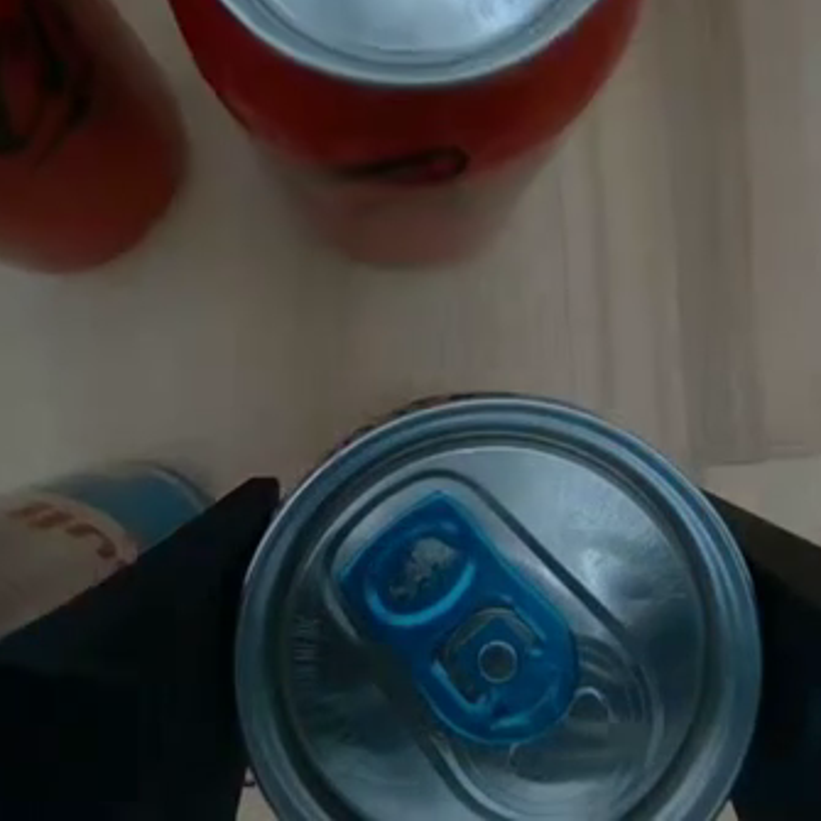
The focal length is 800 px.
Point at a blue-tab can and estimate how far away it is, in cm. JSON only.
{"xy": [501, 633], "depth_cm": 7.4}
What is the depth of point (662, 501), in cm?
7.6
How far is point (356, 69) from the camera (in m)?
0.085
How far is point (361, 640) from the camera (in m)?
0.075
